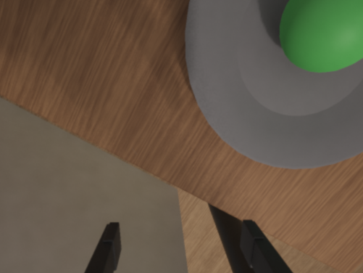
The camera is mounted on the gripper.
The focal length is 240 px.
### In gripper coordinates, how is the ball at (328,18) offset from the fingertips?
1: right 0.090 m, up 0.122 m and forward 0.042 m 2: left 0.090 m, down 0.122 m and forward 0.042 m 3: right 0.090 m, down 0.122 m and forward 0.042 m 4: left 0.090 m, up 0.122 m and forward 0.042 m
1

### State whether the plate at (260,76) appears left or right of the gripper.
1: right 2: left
1

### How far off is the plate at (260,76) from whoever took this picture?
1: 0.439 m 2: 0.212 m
2

